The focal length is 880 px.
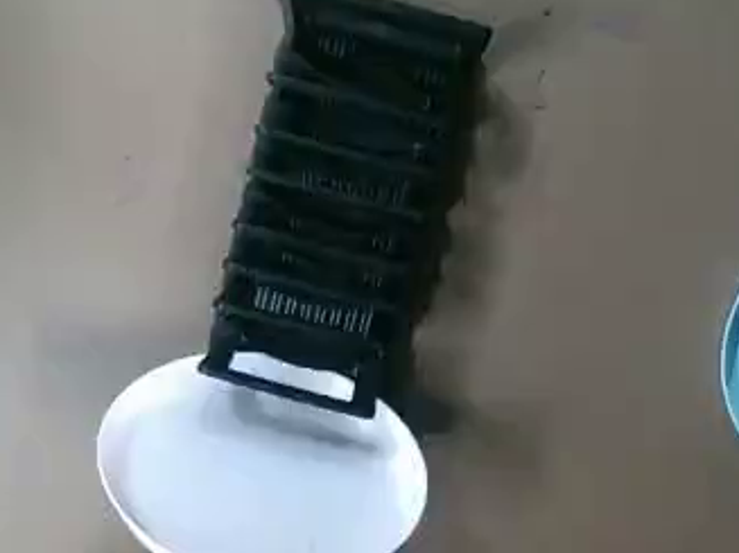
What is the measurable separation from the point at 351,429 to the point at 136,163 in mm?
217

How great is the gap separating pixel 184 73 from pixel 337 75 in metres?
0.098

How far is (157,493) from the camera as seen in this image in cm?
45.7

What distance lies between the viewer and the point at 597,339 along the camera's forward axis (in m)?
0.571

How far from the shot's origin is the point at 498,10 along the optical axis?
559 mm

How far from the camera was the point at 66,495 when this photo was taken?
581 millimetres

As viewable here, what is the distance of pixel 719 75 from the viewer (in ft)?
1.835

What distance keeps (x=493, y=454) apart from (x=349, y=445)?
0.350 ft

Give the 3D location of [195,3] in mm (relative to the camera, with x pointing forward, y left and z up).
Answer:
(560, 107, 166)

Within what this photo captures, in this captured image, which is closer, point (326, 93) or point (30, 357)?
point (326, 93)

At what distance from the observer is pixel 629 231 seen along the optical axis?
0.566 meters

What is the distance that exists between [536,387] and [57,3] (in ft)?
1.267

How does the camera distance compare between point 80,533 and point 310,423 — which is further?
point 80,533

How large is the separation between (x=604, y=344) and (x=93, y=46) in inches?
14.74

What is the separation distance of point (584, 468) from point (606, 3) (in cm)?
29.6

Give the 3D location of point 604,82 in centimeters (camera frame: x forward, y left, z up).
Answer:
(56.1, -14.6, 11.9)

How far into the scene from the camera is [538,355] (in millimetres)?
572

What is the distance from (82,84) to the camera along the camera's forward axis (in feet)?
1.850

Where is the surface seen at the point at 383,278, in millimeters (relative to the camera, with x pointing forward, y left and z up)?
(533, -8, -2)

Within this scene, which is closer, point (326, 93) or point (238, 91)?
point (326, 93)

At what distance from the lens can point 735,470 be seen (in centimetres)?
57.5
